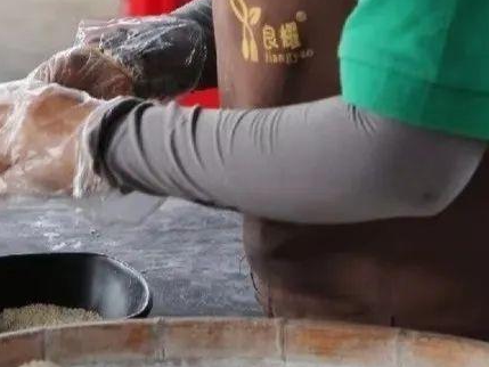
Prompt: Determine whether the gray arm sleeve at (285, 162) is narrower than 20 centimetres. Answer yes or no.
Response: Yes

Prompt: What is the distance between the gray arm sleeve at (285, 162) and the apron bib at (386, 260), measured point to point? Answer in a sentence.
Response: A straight line from the gray arm sleeve at (285, 162) to the apron bib at (386, 260) would be 15 centimetres long.

